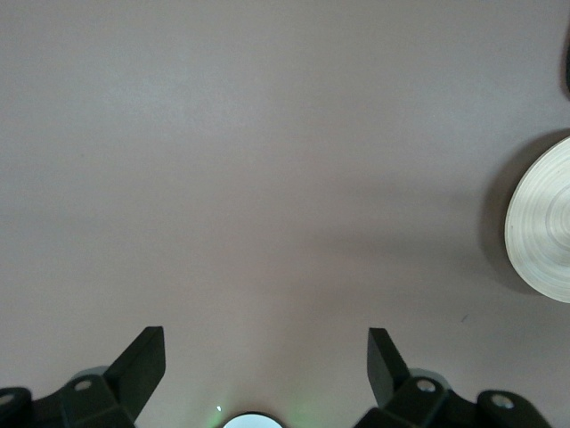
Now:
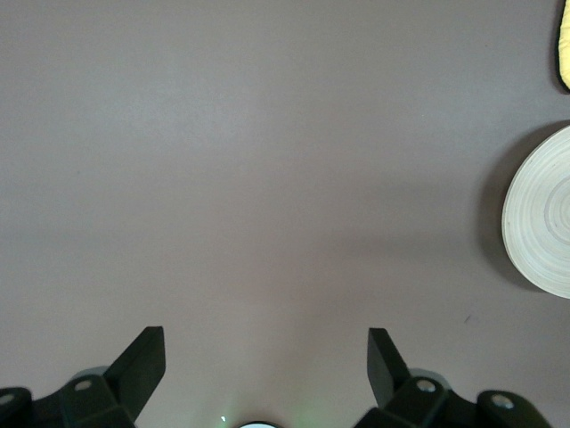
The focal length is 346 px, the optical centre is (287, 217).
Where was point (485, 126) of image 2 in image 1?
[494, 129]
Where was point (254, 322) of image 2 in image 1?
[254, 314]
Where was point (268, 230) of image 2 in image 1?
[274, 223]
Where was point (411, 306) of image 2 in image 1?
[410, 304]
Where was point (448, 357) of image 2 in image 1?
[444, 355]
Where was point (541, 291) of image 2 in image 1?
[538, 293]
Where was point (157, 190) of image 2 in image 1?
[162, 177]
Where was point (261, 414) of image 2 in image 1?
[257, 405]
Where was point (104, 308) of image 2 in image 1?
[103, 294]
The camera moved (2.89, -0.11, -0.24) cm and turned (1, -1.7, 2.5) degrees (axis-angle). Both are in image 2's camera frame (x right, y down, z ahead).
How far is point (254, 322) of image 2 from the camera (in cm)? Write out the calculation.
In image 1: (254, 314)
Lens distortion: small
Without the rotation = (254, 314) rotated by (-1, 1.7, -2.5) degrees = (269, 321)
Disparity in x = 269 - 254 = 15 px
Pixels from centre = 269 - 287 = -18 px
Depth = (focal length · move right - pixels from centre · move ahead) / disparity = (346 · 2.89 - (-18) · (-0.24)) / 15 = (999.94 - 4.32) / 15 = 995.62 / 15 = 66.4 cm
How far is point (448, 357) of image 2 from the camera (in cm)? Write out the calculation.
In image 1: (444, 355)
Lens distortion: small
Without the rotation = (444, 355) rotated by (-1, 1.7, -2.5) degrees = (464, 357)
Disparity in x = 464 - 448 = 16 px
Pixels from centre = 464 - 287 = 177 px
Depth = (focal length · move right - pixels from centre · move ahead) / disparity = (346 · 2.89 - 177 · (-0.24)) / 16 = (999.94 - (-42.48)) / 16 = 1042.42 / 16 = 65.2 cm
